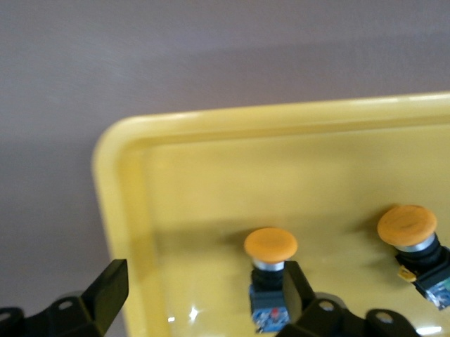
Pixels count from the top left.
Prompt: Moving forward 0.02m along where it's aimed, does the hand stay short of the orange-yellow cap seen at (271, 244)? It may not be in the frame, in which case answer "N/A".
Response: yes

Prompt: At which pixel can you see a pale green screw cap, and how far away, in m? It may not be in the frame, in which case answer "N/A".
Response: N/A

